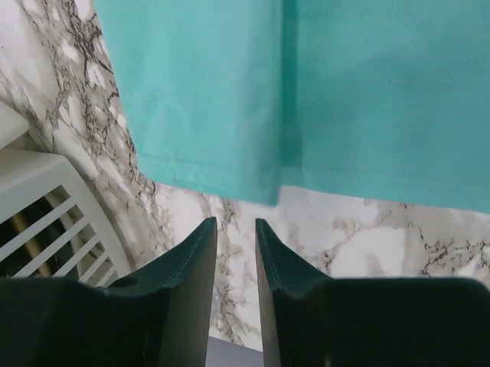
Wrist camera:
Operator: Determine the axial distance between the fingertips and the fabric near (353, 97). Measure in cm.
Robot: 5.5 cm
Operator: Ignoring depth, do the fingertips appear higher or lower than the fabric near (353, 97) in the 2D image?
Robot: lower
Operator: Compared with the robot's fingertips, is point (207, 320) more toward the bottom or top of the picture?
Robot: bottom
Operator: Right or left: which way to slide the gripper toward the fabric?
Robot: right
